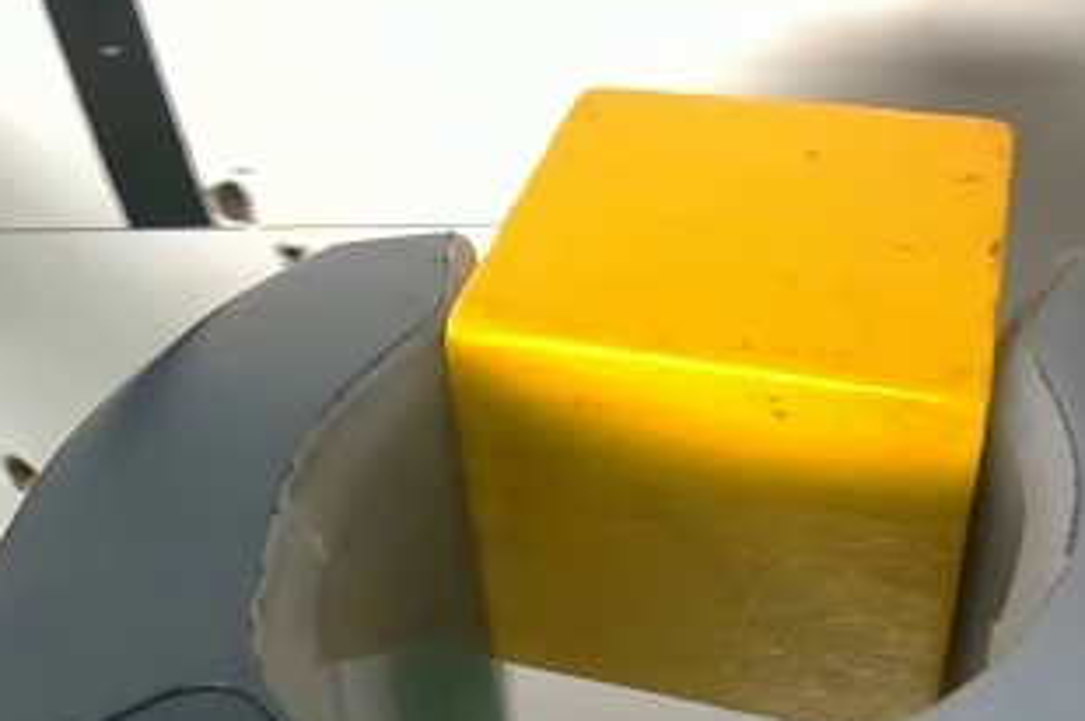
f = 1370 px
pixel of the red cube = Not in this picture.
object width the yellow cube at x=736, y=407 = 39 millimeters.
